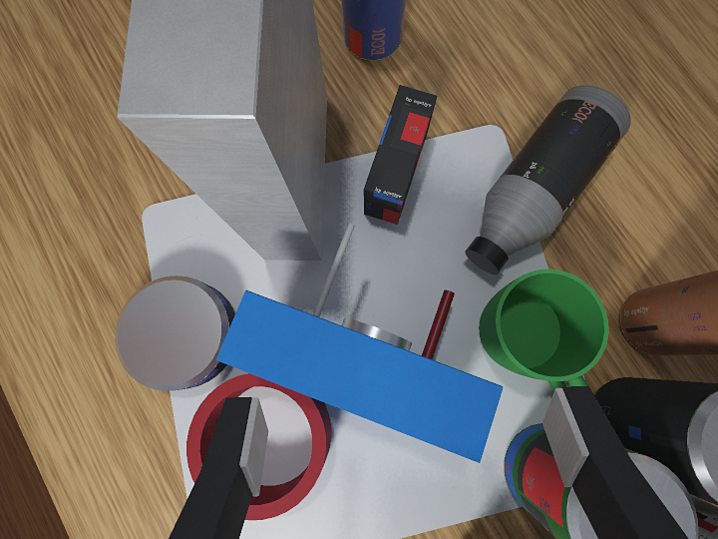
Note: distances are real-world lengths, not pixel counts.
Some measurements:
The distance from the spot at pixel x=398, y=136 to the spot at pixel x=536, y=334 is 0.187 m.
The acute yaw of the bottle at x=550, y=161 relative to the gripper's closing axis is 50 deg.
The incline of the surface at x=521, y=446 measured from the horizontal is 90 deg.
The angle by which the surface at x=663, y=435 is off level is 90 deg.
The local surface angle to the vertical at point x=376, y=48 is 0 deg.
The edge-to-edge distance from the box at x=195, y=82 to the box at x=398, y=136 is 0.034 m.
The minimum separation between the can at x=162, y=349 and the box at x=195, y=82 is 0.043 m.
